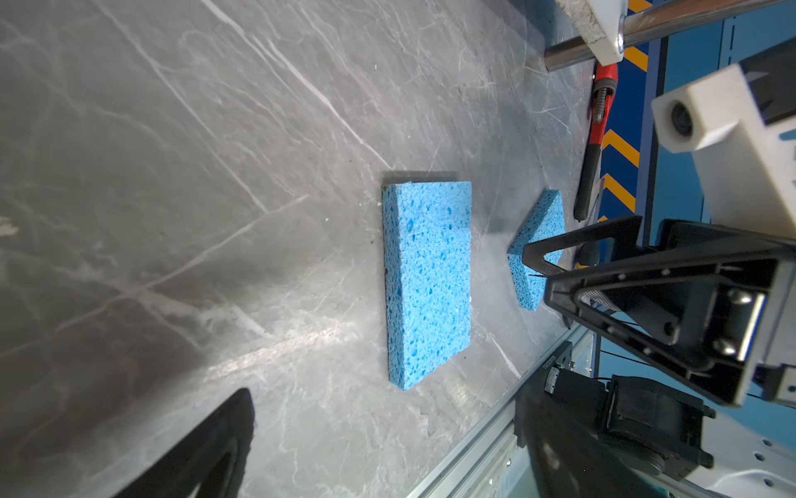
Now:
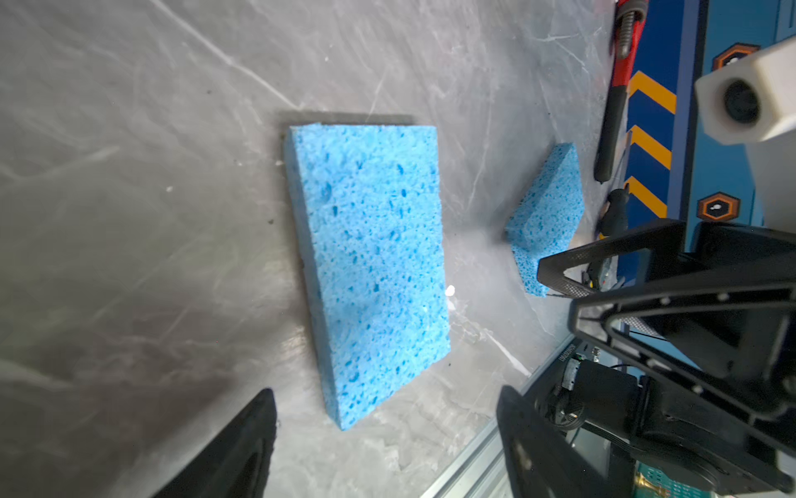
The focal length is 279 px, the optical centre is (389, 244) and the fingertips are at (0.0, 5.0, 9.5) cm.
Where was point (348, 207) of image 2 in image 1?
[420, 235]
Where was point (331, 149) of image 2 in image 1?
[414, 198]
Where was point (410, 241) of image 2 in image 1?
[451, 260]
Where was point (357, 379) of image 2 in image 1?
[416, 354]
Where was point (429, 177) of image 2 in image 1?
[465, 216]
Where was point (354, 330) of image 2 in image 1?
[416, 319]
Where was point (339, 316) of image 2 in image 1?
[410, 308]
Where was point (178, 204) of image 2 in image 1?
[330, 229]
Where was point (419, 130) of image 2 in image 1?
[462, 184]
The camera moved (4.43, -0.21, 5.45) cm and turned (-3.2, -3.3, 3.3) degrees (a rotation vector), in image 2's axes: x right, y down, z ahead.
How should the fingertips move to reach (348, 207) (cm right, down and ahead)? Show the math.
Match in image 1: (420, 235)
Lens distortion: small
Without the rotation = (420, 235) rotated by (3.2, 3.3, -3.3) degrees = (435, 217)
Disparity in x = 435 − 348 = 87 px
Pixels from centre = 435 − 389 = 46 px
Depth = (focal length × move right − pixels from centre × move ahead) / disparity = (279 × 4.43 − 46 × 5.45) / 87 = (1235.97 − 250.7) / 87 = 985.27 / 87 = 11.3 cm
Right of the camera = (x − centre x) × depth / focal length = (348 − 389) × 11.3 / 279 = -1.7 cm
Down from the camera = (y − centre y) × depth / focal length = (207 − 244) × 11.3 / 279 = -1.5 cm
From the fingertips = (right, down, depth) − fingertips = (-1.7, -1.5, 11.3) − (0.0, 5.0, 9.5) = (-1.7, -6.5, 1.8) cm
Would closing now pinch that exact spot? no
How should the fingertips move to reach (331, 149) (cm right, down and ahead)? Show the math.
Match in image 1: (414, 198)
Lens distortion: small
Without the rotation = (414, 198) rotated by (3.2, 3.3, -3.3) degrees = (427, 180)
Disparity in x = 427 − 331 = 96 px
Pixels from centre = 427 − 389 = 38 px
Depth = (focal length × move right − pixels from centre × move ahead) / disparity = (279 × 4.43 − 38 × 5.45) / 96 = (1235.97 − 207.1) / 96 = 1028.87 / 96 = 10.7 cm
Right of the camera ≈ -2.2 cm
Down from the camera ≈ -3.4 cm
From the fingertips = (right, down, depth) − fingertips = (-2.2, -3.4, 10.7) − (0.0, 5.0, 9.5) = (-2.2, -8.4, 1.2) cm
Would closing now pinch that exact spot? no
